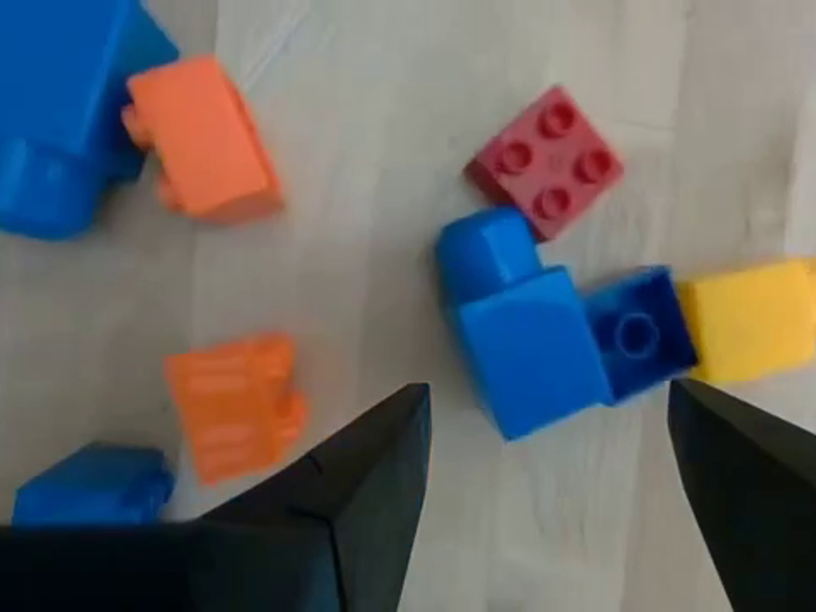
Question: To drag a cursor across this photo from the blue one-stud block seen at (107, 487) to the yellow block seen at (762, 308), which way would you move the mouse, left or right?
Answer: right

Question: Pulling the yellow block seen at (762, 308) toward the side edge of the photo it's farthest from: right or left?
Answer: left

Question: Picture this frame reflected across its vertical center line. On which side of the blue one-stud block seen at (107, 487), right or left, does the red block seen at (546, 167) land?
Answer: left

